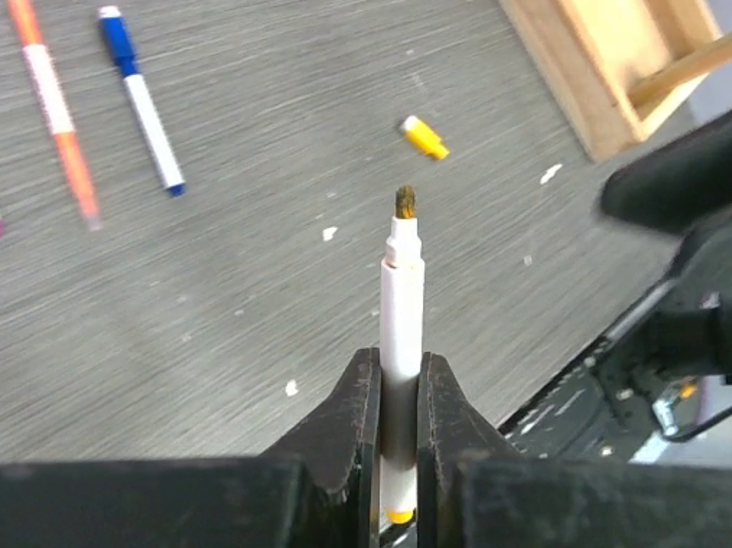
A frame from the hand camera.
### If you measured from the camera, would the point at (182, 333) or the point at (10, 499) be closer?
The point at (10, 499).

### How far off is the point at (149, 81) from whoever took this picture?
34.8cm.

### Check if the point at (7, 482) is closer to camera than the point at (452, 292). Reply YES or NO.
YES.

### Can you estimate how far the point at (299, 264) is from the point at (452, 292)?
12.5cm.

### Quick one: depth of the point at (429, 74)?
45.8cm.

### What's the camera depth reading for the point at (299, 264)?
37.4cm.

